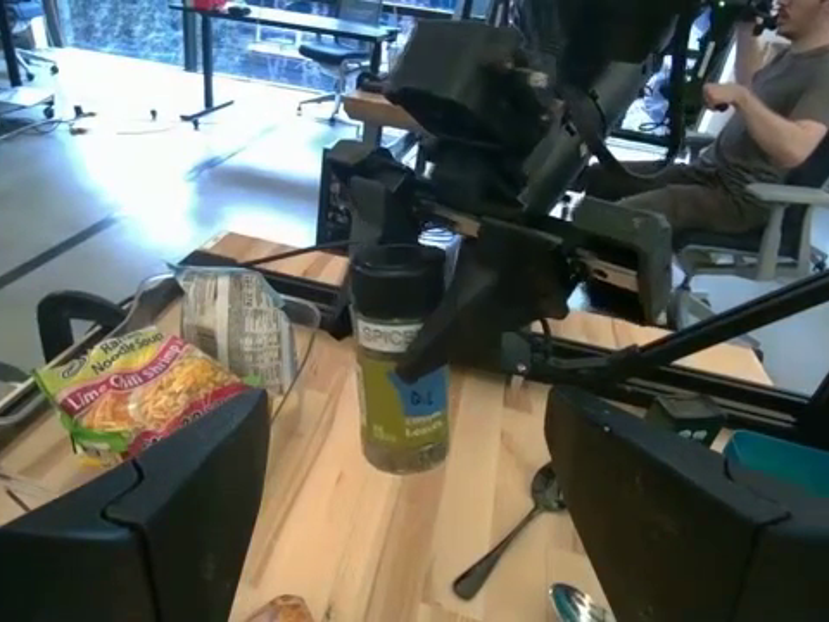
Query: In a 180-degree rotated copy of this photo, is the gripper to the left of the yellow ramen packet located at <145, 382>?
Result: Yes.
Query: In a frame centered on the bottle located at <394, 268> with image x pointing right, is the x coordinate of the yellow ramen packet located at <145, 382> positive or negative?
Result: Negative.
